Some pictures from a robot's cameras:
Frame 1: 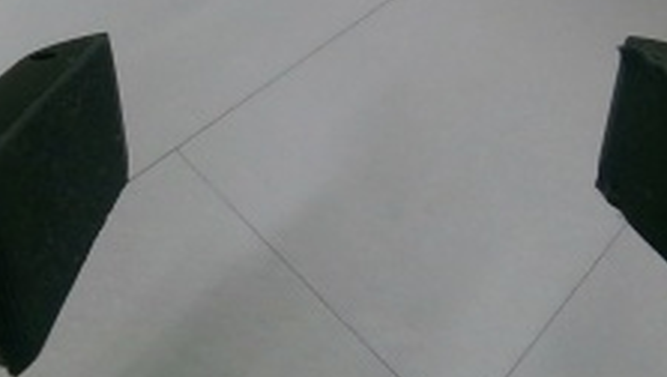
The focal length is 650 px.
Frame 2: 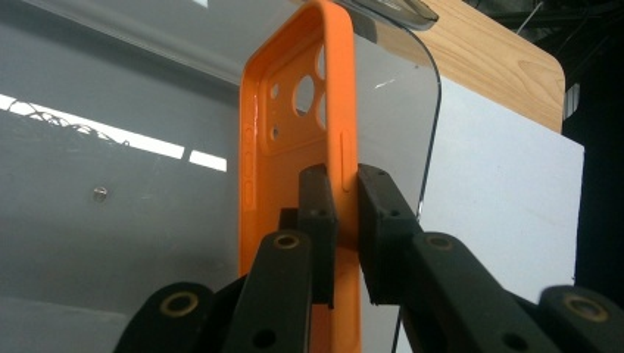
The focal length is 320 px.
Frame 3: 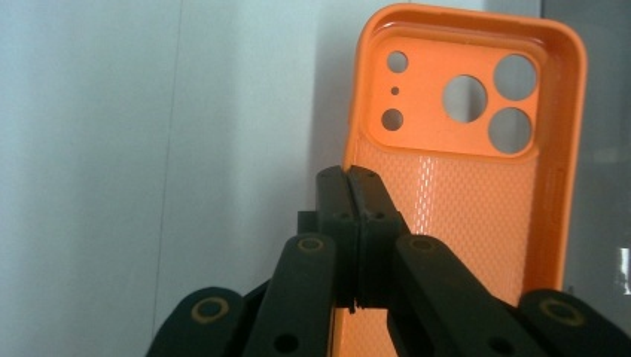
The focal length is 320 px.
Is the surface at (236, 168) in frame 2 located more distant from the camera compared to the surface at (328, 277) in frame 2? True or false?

True.

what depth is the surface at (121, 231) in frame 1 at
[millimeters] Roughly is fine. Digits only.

151

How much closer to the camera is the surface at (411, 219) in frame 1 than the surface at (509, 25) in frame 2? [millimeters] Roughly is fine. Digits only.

877

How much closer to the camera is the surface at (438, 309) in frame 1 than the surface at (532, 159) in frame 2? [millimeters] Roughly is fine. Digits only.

122

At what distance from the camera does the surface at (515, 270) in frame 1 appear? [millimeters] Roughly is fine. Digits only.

160

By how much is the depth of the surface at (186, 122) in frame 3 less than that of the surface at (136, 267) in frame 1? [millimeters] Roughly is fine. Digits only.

26

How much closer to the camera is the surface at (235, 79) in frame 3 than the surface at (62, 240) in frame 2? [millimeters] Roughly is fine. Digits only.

28

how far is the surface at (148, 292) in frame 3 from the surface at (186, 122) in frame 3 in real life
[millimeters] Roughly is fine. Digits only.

64

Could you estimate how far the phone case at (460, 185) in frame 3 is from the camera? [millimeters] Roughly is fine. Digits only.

100

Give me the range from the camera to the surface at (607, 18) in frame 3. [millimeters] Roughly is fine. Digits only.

152

